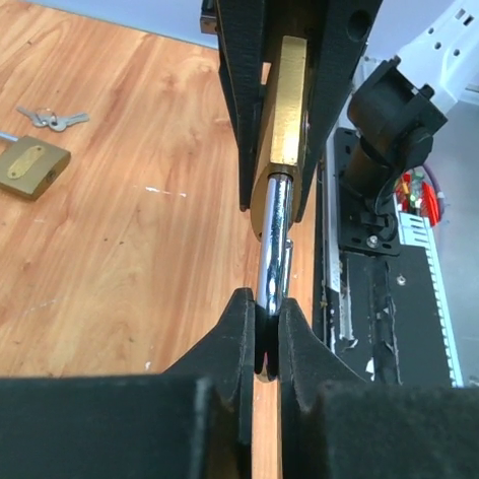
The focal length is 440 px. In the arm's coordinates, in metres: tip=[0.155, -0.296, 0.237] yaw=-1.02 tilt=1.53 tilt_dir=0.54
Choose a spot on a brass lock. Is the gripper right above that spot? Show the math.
Brass lock: at (29, 164)
Spot straight below the gripper: (267, 302)
Error right in the picture ≈ -0.206 m
Error up in the picture ≈ 0.242 m
Picture right, in the arm's axes = (cos(yaw), sin(yaw)) = (cos(-1.02), sin(-1.02)) = (0.523, -0.852)
Picture up, in the arm's axes = (-sin(yaw), cos(yaw)) = (0.852, 0.523)
Move = error right · picture right + error up · picture up = -0.206 · (0.523, -0.852) + 0.242 · (0.852, 0.523) = (0.098, 0.302) m
Goal = tip + move = (0.155, -0.296) + (0.098, 0.302) = (0.253, 0.006) m
Distance to move = √(0.098² + 0.302²) = 0.318 m
Lined up (within 0.02 m)? 0.318 ≥ 0.02, so no
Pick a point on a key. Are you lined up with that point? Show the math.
Key: at (60, 122)
Spot straight below the gripper: (267, 302)
Error right in the picture ≈ -0.202 m
Error up in the picture ≈ 0.324 m
Picture right, in the arm's axes = (cos(yaw), sin(yaw)) = (cos(-1.02), sin(-1.02)) = (0.523, -0.852)
Picture up, in the arm's axes = (-sin(yaw), cos(yaw)) = (0.852, 0.523)
Move = error right · picture right + error up · picture up = -0.202 · (0.523, -0.852) + 0.324 · (0.852, 0.523) = (0.170, 0.342) m
Goal = tip + move = (0.155, -0.296) + (0.170, 0.342) = (0.325, 0.046) m
Distance to move = √(0.170² + 0.342²) = 0.382 m
Lined up (within 0.02 m)? 0.382 ≥ 0.02, so no
